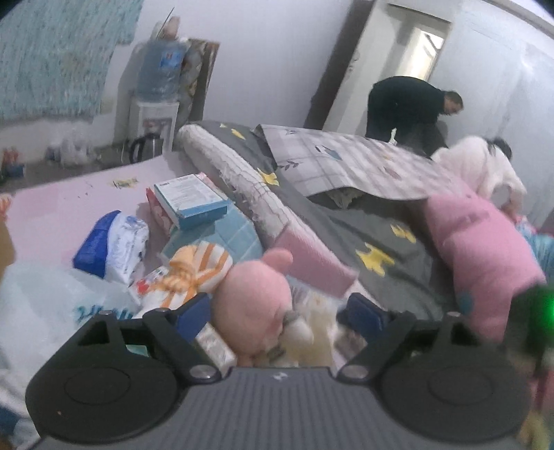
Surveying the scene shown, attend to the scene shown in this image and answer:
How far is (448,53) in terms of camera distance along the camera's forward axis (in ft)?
5.54

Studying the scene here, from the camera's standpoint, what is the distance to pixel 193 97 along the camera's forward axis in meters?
1.43

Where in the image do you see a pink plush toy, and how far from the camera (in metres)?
[254,307], 0.216 metres

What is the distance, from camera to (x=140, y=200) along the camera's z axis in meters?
0.41

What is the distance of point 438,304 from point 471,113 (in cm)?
234.9

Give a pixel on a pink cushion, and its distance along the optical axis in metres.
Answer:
[485,256], 0.358 metres

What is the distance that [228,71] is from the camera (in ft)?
5.03

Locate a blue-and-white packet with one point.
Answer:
(110, 244)

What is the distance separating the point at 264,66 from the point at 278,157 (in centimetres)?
161.2

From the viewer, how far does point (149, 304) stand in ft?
0.61

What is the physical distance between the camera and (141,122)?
123.8 centimetres

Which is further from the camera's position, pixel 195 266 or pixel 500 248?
pixel 500 248

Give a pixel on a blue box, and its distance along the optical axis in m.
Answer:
[190, 199], 0.312 m

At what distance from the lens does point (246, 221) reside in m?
0.35

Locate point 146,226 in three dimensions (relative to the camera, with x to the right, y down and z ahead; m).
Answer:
(-0.189, -0.012, 0.321)

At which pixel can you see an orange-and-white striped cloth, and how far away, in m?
(197,273), 0.220 m

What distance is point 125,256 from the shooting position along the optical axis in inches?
10.68

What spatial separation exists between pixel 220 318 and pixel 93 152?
1606 mm

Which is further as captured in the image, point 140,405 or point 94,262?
point 94,262

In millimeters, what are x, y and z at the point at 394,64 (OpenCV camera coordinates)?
(1333, -2073, 2435)

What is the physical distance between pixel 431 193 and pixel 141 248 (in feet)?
2.17

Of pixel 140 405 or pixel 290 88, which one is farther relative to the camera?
pixel 290 88

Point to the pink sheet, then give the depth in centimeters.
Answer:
[69,204], 33.8 centimeters
